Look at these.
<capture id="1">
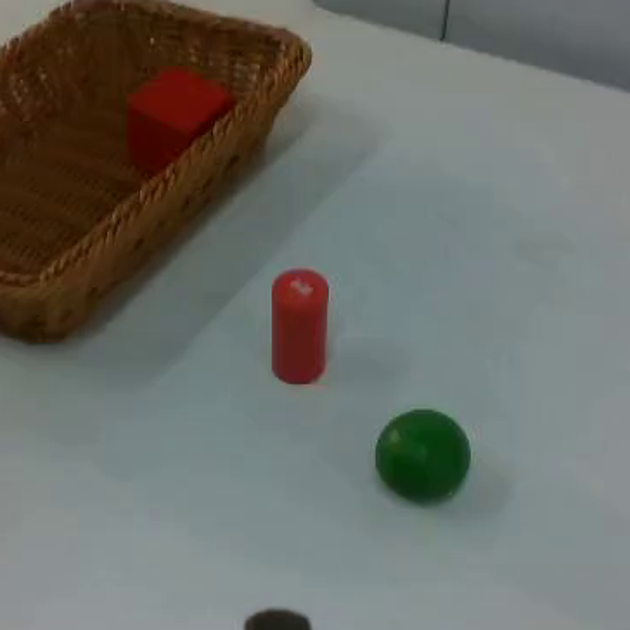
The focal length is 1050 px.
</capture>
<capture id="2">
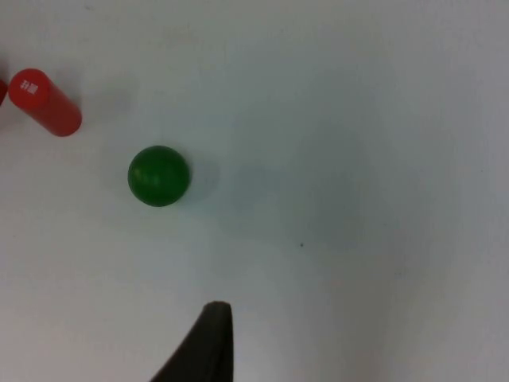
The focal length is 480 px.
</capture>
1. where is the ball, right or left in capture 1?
right
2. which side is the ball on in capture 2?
left
